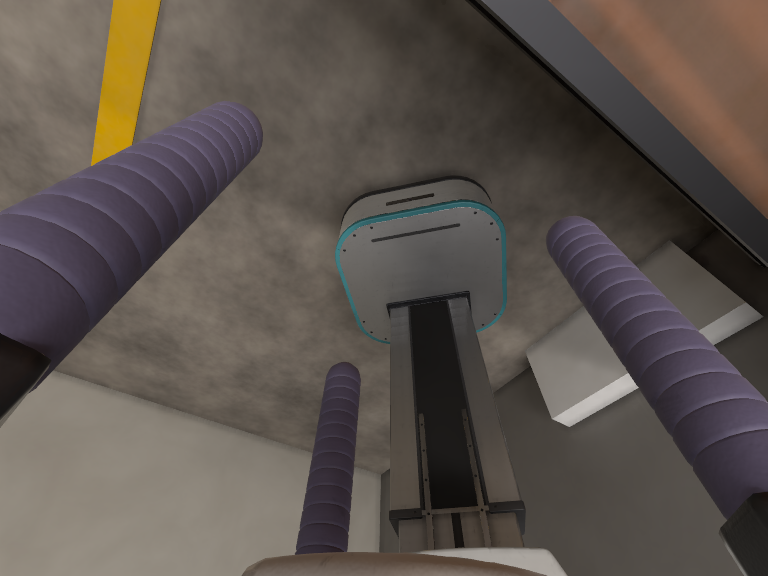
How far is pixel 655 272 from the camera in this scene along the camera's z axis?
127.9cm

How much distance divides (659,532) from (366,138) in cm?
143.8

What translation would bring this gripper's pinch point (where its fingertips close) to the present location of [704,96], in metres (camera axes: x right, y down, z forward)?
(0.214, -0.118, 0.099)

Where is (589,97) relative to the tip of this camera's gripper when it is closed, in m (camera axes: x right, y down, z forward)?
(0.130, -0.111, 0.087)

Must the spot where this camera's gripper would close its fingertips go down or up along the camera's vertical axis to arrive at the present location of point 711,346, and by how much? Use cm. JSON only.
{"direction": "down", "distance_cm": 2.3}

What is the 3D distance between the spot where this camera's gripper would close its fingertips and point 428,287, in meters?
0.978

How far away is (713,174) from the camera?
0.842 feet

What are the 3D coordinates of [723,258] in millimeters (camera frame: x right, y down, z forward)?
(1143, -99, 1202)

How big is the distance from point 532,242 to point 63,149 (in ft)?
5.197

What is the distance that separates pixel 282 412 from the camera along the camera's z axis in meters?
1.982

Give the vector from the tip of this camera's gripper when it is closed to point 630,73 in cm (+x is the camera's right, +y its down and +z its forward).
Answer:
(16.0, -12.9, 9.2)

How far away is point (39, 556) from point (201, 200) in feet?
6.876

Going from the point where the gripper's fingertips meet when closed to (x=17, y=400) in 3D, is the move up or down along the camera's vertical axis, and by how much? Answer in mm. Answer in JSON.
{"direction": "down", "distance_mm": 22}

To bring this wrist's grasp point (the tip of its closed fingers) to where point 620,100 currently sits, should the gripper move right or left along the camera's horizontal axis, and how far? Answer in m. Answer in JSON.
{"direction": "right", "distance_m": 0.151}

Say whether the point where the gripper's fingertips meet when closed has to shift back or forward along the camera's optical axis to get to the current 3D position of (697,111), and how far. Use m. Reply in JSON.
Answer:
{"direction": "forward", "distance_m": 0.105}

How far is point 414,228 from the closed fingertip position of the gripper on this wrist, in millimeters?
863

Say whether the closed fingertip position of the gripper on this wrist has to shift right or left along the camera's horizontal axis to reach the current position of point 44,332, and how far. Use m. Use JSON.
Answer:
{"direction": "left", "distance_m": 0.038}

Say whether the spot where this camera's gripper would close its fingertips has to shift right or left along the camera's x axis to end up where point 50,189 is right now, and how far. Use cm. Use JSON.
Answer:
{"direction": "left", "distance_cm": 4.7}

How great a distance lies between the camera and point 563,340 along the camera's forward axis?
149.1 centimetres

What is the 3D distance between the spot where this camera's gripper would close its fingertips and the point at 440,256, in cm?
91.8
